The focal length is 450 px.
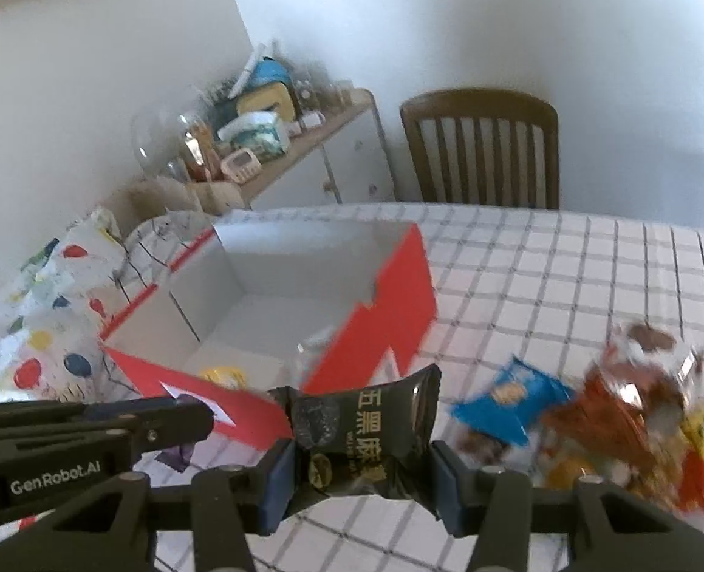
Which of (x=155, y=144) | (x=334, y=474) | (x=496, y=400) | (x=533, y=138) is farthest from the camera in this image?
(x=533, y=138)

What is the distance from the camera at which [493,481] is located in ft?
0.288

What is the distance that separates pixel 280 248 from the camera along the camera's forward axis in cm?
50.9

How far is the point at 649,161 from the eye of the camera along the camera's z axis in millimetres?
941

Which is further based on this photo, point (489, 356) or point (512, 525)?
point (489, 356)

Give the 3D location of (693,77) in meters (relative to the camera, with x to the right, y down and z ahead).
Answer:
(0.783, -0.525, 0.748)

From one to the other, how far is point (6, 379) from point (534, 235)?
693 millimetres

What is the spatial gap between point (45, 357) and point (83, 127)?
0.613 meters

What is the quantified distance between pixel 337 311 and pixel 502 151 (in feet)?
2.662

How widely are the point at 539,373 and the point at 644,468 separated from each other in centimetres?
11.4

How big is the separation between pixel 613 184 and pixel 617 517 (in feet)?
3.947

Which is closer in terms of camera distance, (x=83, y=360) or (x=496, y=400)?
(x=496, y=400)

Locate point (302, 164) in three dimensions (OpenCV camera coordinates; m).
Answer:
(-0.108, -0.266, 0.957)

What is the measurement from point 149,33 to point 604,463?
1225 millimetres

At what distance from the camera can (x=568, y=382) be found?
34.1 centimetres

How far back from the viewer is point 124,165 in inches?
36.72

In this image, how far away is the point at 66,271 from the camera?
24.89 inches

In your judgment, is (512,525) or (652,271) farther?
(652,271)

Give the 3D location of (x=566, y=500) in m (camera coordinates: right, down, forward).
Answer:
(0.044, 0.042, 0.076)

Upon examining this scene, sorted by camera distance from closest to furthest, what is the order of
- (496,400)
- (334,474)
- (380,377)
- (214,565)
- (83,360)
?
1. (214,565)
2. (334,474)
3. (496,400)
4. (380,377)
5. (83,360)

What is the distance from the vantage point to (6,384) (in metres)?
0.440

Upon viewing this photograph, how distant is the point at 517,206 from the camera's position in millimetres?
1132

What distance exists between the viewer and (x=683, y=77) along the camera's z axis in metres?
0.765
